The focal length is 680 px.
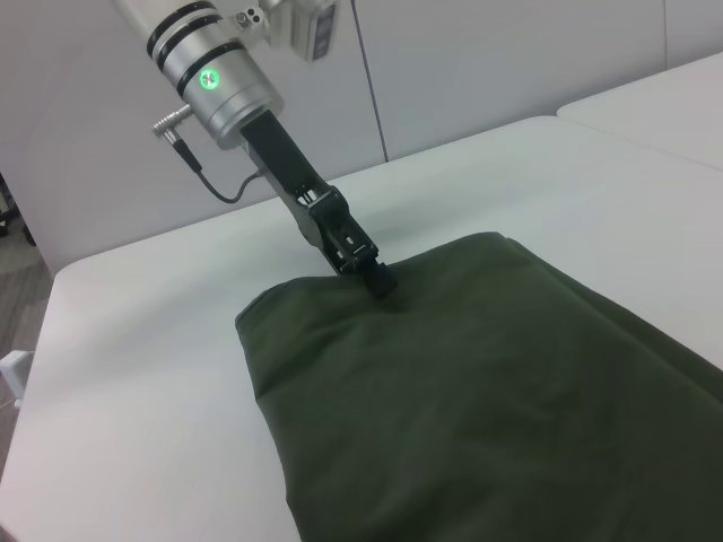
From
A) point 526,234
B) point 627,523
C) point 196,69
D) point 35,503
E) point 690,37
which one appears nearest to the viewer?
point 627,523

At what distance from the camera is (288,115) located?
2.605 feet

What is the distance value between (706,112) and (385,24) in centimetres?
35.7

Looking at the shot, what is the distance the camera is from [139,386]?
50.5 centimetres

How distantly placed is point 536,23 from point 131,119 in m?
0.479

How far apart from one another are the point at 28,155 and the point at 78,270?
13.0 cm

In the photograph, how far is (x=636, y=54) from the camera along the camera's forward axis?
2.861 ft

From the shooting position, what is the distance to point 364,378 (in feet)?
1.396

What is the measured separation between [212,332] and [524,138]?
438 mm

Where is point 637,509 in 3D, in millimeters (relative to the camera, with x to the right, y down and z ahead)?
(115, 101, 296)

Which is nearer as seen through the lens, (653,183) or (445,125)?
(653,183)

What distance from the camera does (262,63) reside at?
0.764m

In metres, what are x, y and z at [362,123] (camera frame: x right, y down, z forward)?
(-0.007, -0.179, 0.819)

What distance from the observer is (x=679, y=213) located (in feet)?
1.768

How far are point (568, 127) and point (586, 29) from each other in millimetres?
145

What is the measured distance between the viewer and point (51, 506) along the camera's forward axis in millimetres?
406

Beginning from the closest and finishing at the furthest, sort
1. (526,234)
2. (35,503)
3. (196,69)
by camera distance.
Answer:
(35,503) < (196,69) < (526,234)

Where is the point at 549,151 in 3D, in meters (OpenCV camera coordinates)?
(0.193, -0.129, 0.732)

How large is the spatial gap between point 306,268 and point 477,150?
0.285 meters

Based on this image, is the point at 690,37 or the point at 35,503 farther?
the point at 690,37

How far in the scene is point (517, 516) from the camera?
307 mm

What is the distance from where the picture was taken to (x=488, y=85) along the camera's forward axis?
2.753ft

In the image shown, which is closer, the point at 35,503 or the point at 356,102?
the point at 35,503
